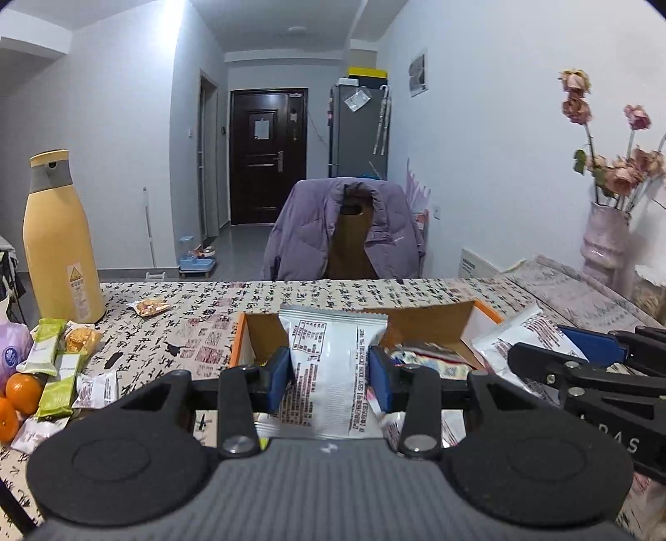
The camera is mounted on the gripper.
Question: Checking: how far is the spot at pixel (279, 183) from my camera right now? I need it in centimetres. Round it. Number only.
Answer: 449

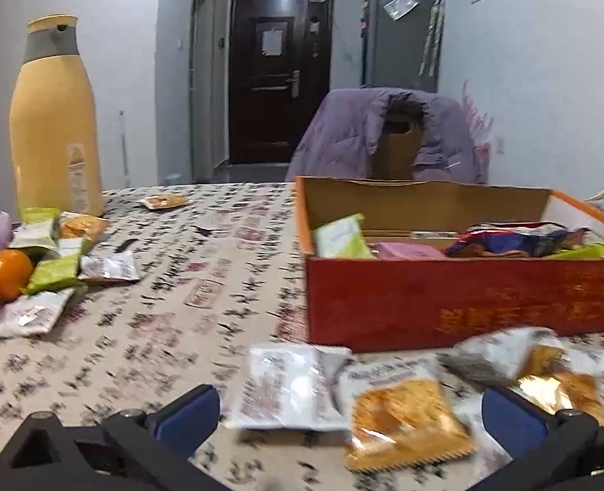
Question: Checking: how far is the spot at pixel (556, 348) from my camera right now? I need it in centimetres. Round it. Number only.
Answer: 20

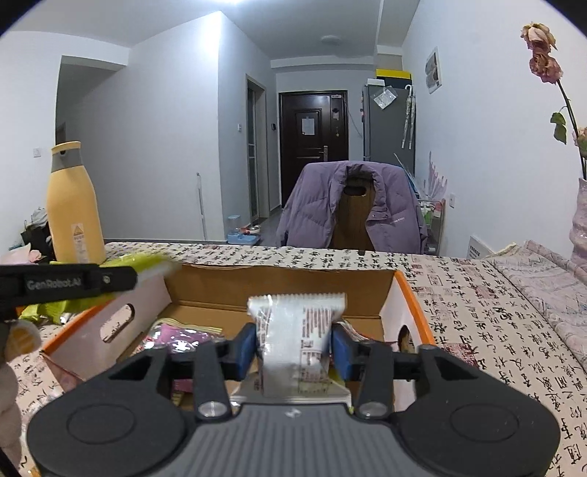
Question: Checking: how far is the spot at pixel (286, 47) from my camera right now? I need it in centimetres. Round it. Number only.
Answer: 310

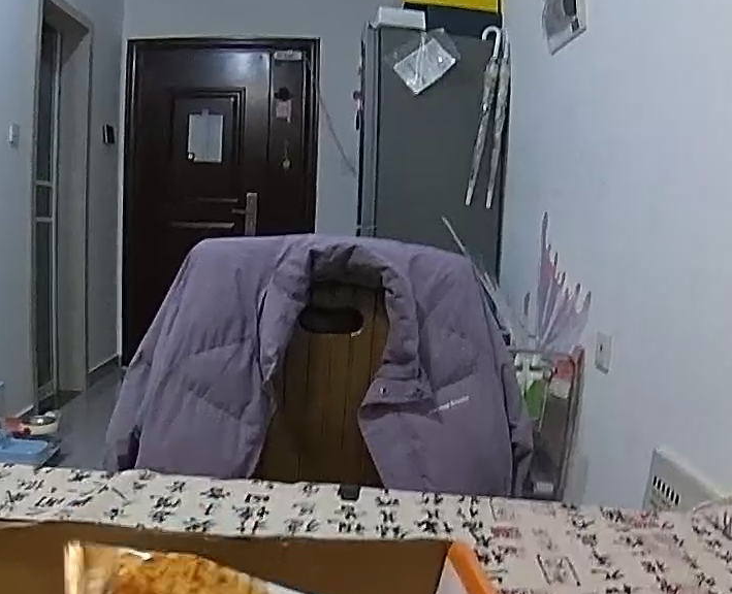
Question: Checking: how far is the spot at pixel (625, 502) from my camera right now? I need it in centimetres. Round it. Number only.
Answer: 156

